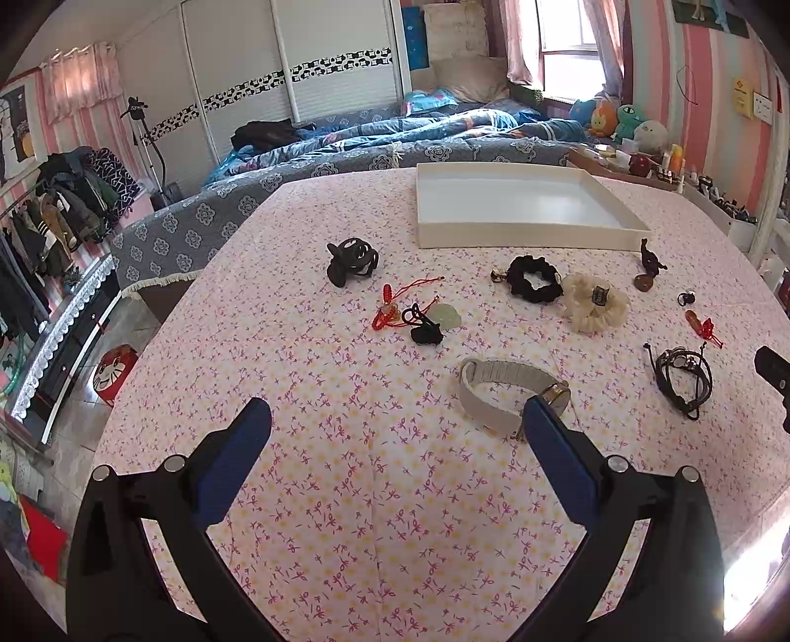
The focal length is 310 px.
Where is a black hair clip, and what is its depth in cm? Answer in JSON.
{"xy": [352, 257], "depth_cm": 30.8}
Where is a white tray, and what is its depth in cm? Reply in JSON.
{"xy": [467, 204], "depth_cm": 43.1}
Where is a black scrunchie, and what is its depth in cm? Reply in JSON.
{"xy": [522, 266], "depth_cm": 29.5}
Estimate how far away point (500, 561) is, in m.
0.12
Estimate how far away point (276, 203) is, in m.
0.54
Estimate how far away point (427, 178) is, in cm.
51.2
